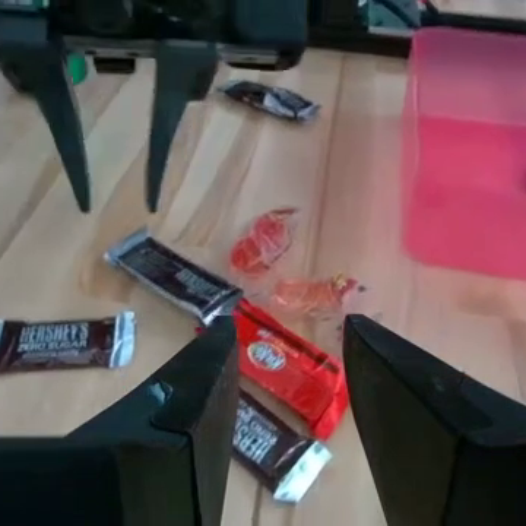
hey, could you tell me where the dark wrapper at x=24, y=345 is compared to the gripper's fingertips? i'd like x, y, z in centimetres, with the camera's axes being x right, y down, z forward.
(-12.9, 2.4, 13.1)
